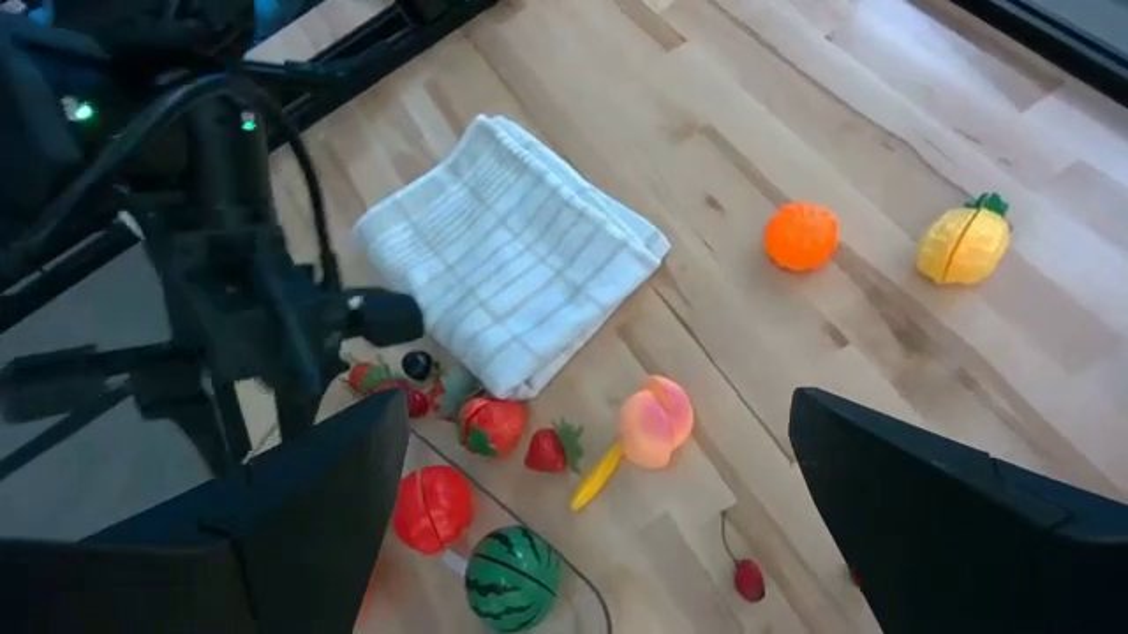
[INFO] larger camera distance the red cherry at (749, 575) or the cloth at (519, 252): cloth
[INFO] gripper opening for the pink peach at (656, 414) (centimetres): 4.6
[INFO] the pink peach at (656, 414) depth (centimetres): 38.4
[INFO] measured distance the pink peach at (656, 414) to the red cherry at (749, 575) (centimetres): 11.3
